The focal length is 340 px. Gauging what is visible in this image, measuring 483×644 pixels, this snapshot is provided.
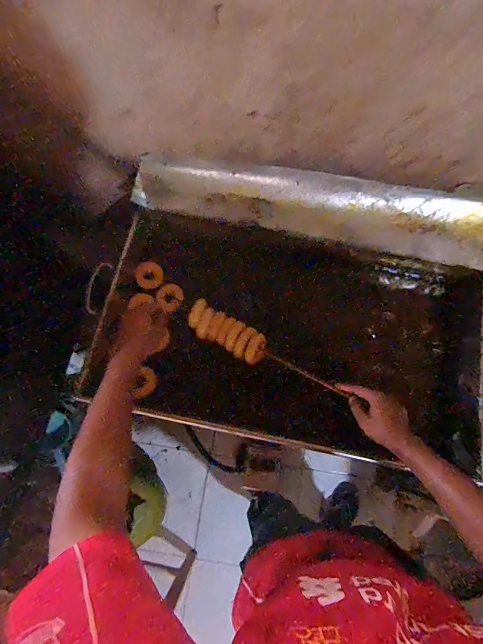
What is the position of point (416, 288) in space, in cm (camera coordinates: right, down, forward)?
(42.4, -8.2, 82.3)

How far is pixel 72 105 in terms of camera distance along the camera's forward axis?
27.11 inches

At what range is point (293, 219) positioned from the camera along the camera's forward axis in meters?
0.834

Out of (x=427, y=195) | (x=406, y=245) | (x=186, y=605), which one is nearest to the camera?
(x=427, y=195)

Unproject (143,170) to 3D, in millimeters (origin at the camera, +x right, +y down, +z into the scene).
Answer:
(-224, -346, 792)

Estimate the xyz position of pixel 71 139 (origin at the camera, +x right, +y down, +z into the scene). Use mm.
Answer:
(-349, -374, 717)

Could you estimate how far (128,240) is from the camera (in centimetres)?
82.5

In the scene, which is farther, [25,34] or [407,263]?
[407,263]

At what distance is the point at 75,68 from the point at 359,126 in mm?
548

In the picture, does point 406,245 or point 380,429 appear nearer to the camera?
point 380,429

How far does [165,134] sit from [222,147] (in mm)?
126

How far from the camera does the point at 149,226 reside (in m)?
0.833

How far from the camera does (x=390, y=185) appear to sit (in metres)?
0.755

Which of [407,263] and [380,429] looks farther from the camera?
[407,263]

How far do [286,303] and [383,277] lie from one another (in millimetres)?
243

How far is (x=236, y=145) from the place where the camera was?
75.8cm

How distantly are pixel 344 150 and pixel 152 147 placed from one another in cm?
41.5

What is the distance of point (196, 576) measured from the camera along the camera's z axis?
1.297 metres

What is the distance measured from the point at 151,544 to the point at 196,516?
0.785ft

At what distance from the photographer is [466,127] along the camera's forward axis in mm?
643

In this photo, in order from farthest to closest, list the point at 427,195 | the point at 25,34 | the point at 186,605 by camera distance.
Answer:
the point at 186,605, the point at 427,195, the point at 25,34

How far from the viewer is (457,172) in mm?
709

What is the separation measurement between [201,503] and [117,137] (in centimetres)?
134.8
